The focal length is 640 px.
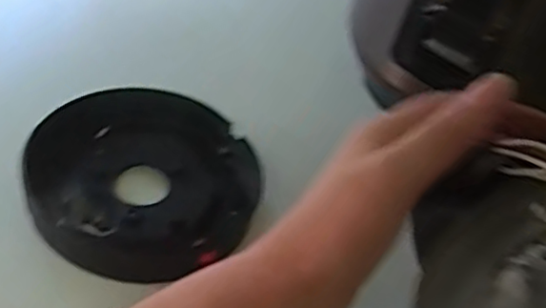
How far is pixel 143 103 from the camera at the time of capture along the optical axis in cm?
47.0

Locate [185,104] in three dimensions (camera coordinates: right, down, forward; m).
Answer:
(-0.066, -0.036, 0.478)

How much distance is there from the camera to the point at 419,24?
47.3 centimetres

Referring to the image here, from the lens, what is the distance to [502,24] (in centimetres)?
44.6

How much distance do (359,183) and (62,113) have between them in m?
0.251

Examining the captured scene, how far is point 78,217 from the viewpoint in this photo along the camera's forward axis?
39.5 cm

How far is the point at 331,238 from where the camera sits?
0.254 meters

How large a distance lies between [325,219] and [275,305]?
3.9 cm

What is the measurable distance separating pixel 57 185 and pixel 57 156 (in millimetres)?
21

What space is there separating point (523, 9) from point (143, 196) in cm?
26.0

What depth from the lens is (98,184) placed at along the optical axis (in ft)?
1.387

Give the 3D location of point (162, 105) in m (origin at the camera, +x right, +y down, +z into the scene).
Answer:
(-0.083, -0.036, 0.476)

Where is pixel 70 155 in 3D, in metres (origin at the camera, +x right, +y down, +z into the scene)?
(-0.137, 0.001, 0.420)

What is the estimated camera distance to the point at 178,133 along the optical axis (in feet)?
1.555

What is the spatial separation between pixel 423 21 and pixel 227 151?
15.5cm

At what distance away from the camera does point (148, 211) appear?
40.2 centimetres

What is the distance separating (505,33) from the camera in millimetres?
445
